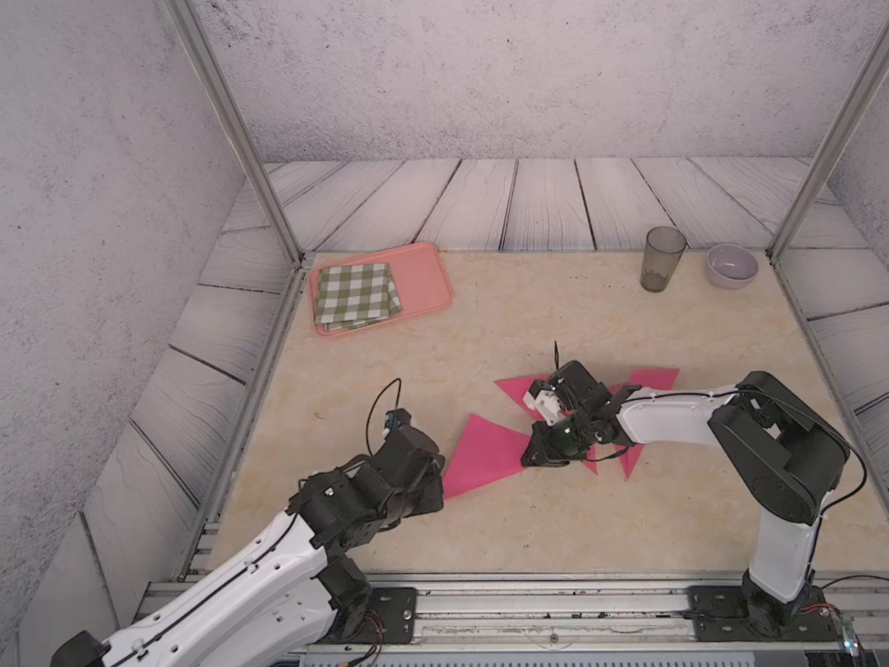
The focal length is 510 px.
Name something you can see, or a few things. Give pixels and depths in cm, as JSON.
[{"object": "pink plastic tray", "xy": [421, 271], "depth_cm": 120.6}, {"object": "grey translucent cup", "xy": [663, 250], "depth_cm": 107.0}, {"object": "lilac bowl", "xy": [729, 265], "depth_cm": 116.5}, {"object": "front aluminium rail", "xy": [453, 614], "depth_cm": 75.8}, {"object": "green checkered cloth", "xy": [347, 298], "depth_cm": 113.9}]
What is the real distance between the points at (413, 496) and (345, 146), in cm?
72.3
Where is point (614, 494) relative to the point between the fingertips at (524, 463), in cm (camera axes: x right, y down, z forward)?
15.1, 4.2, -3.4
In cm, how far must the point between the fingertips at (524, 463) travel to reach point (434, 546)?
20.0
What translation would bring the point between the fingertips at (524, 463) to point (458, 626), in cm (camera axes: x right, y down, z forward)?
-10.2, 18.2, -16.2
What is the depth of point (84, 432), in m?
0.651
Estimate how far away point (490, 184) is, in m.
1.135
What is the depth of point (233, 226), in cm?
101.0
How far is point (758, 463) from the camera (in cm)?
48.9
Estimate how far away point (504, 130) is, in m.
1.035
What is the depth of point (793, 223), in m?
1.177
